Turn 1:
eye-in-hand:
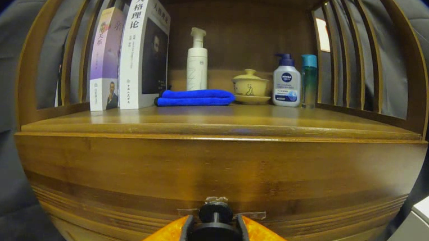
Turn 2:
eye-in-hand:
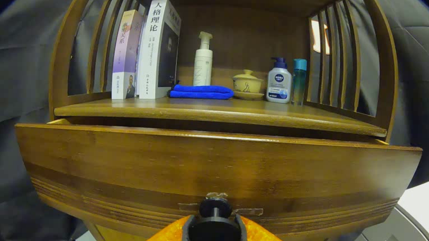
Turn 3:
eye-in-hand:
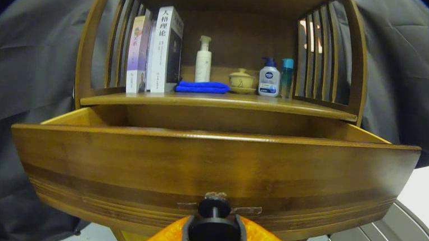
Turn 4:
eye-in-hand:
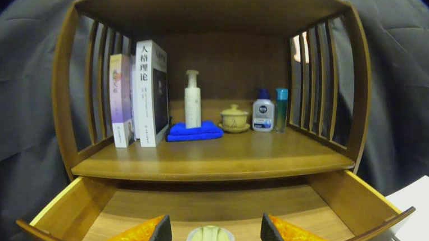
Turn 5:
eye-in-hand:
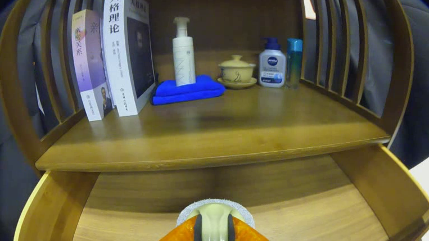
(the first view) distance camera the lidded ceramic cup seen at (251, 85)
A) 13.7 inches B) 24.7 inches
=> A
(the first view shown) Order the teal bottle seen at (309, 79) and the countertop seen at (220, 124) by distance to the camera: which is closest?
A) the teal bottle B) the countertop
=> B
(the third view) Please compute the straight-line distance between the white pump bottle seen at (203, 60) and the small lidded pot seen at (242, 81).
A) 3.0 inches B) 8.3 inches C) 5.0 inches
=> C
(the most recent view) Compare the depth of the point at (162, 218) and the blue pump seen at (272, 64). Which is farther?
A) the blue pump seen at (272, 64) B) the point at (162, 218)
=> A
